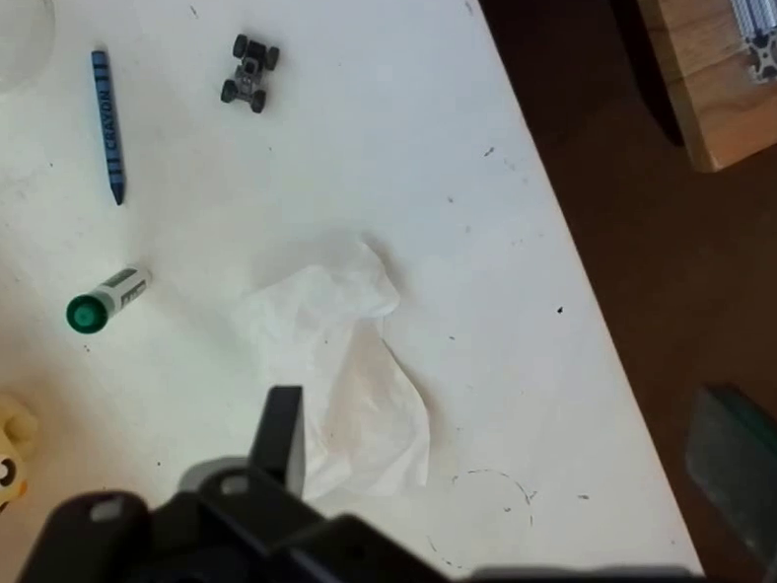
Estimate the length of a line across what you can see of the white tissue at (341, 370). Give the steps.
True span ≈ 15.2 cm
Edges: (302, 270), (389, 494)
Span in pixels = √((389 − 302)² + (494 − 270)²) = 240 px
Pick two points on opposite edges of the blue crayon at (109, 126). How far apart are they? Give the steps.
True span ≈ 8.5 cm
Edges: (99, 51), (120, 204)
Span in pixels = √((120 − 99)² + (204 − 51)²) = 154 px
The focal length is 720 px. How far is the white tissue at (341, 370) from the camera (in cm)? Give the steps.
Depth = focal length × true span / span in pixels = 720 × 15.2 / 240 = 45.6 cm
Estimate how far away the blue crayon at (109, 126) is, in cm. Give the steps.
Depth = focal length × true span / span in pixels = 720 × 8.5 / 154 = 39.7 cm
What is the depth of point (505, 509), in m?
0.49
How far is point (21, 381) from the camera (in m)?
0.44
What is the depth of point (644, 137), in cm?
134.3
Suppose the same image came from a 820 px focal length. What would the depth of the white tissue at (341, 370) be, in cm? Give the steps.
Depth = focal length × true span / span in pixels = 820 × 15.2 / 240 = 51.9 cm
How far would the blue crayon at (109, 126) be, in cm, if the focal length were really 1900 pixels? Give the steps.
Depth = focal length × true span / span in pixels = 1900 × 8.5 / 154 = 104.9 cm
